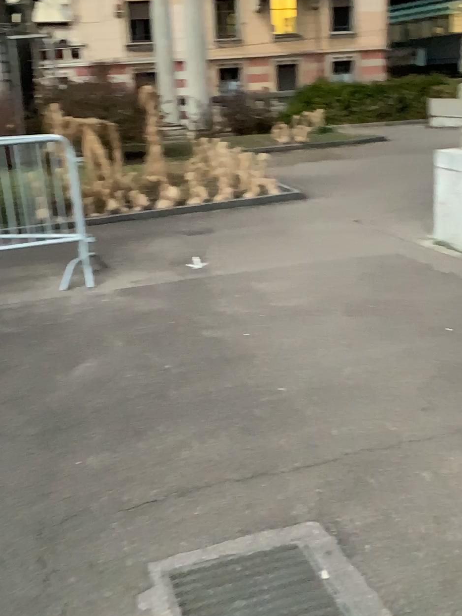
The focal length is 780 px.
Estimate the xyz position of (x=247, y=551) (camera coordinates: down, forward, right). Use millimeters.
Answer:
(749, 2489, 51)

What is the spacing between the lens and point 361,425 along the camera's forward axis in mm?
3240

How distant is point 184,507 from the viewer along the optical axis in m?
2.76

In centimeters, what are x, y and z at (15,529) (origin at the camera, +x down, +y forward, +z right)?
(75, 274, -73)

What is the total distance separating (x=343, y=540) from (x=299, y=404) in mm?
1065

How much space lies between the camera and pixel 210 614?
2.24 meters

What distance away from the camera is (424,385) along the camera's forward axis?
140 inches

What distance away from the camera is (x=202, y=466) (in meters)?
3.03

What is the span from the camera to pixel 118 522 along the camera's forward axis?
2715mm

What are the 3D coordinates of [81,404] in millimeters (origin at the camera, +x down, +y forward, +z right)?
(447, 3718, -699)

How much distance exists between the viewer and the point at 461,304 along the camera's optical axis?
4598mm

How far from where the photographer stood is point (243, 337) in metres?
4.42

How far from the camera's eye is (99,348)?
4448mm
